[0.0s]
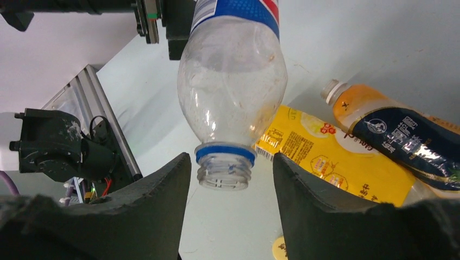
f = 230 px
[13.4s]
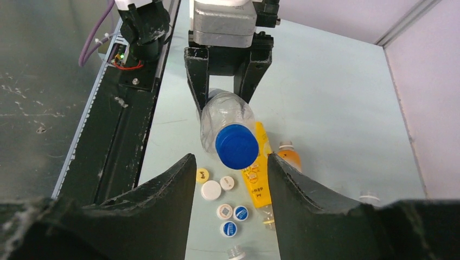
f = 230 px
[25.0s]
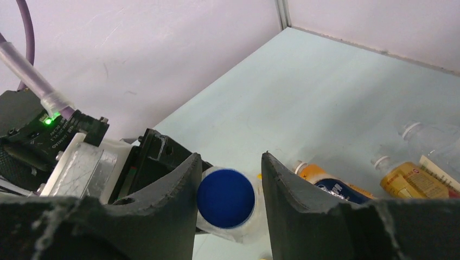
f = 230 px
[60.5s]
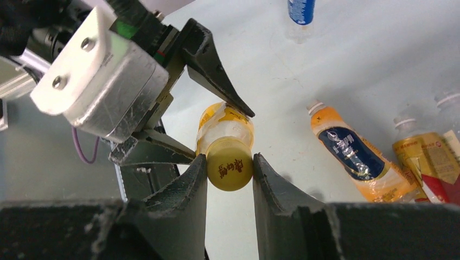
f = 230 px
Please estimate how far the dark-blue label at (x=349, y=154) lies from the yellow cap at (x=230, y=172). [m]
0.308 m

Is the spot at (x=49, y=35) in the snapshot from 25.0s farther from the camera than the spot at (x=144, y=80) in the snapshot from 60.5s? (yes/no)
yes

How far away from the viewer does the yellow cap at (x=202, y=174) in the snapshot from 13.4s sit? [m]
0.472 m

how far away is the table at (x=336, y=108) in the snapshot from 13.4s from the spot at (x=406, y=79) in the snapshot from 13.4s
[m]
0.293 m

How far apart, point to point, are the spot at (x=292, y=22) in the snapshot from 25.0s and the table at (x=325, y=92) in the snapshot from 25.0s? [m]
0.397 m

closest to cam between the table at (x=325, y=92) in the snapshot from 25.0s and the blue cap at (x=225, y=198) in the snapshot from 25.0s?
the blue cap

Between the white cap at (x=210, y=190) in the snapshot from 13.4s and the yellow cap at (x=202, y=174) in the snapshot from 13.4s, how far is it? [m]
0.036 m

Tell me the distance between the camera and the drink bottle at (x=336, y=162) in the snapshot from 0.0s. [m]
0.243 m

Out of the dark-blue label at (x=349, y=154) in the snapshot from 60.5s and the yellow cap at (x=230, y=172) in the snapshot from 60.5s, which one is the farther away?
the dark-blue label

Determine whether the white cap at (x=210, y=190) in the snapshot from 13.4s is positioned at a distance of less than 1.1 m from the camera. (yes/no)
yes

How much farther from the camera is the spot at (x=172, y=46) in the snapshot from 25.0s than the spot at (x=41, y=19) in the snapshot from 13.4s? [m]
0.178 m

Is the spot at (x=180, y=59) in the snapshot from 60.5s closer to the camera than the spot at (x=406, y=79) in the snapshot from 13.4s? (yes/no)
yes

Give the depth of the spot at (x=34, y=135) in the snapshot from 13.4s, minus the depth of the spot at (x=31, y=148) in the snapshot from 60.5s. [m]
-0.162 m

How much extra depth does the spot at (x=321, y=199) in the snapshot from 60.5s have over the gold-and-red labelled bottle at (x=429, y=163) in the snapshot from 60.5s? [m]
0.071 m

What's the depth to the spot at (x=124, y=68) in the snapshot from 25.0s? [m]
0.669 m

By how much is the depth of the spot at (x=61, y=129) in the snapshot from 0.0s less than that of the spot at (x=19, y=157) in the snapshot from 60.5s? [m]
0.272 m

